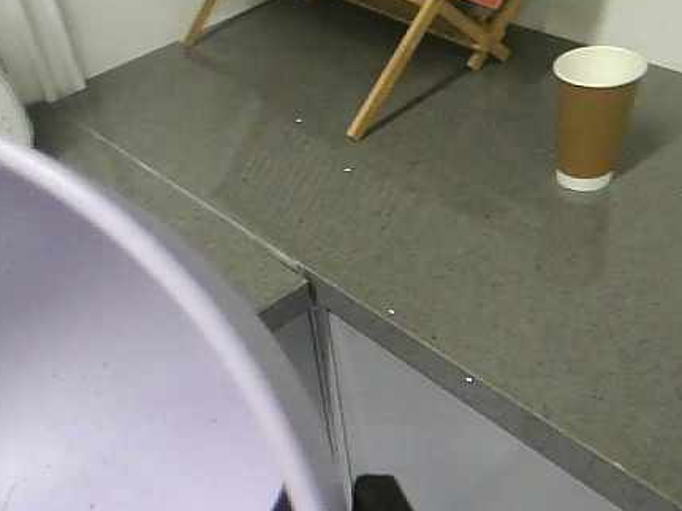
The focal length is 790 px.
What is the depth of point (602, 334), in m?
0.718
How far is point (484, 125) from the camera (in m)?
1.006
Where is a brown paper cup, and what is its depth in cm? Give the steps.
Pixel: (598, 76)
Edges: (600, 46), (600, 187)
Span in pixels = 187 - 46 = 141 px
Real span ≈ 14.7 cm
Depth = focal length × real span / span in pixels = 790 × 14.7 / 141 = 82.4 cm
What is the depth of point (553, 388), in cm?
67.4
